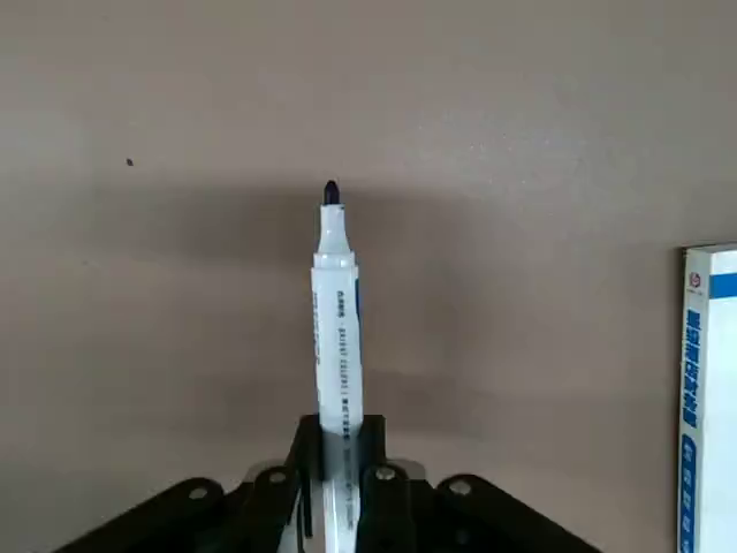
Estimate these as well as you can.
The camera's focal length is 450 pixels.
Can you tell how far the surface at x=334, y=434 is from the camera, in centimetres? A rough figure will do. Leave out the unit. 14
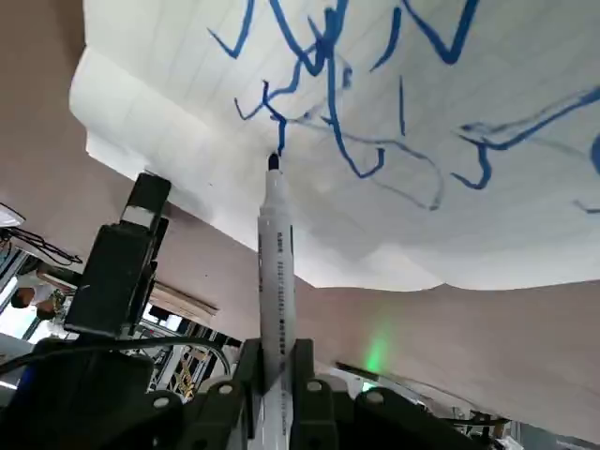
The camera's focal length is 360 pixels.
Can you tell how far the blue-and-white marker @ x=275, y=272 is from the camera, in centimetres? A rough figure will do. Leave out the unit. 14
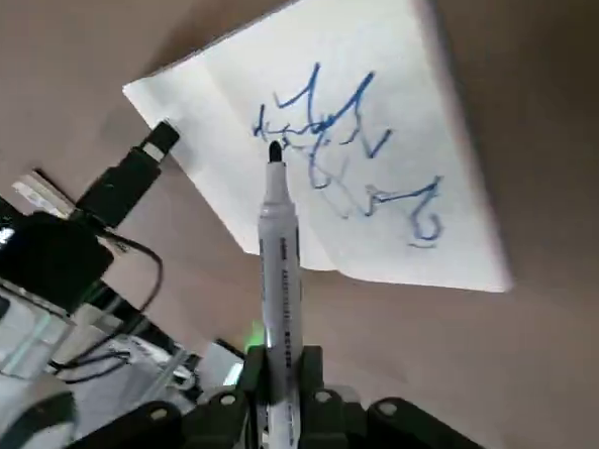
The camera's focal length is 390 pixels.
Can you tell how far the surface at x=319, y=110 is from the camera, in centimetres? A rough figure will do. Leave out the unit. 23
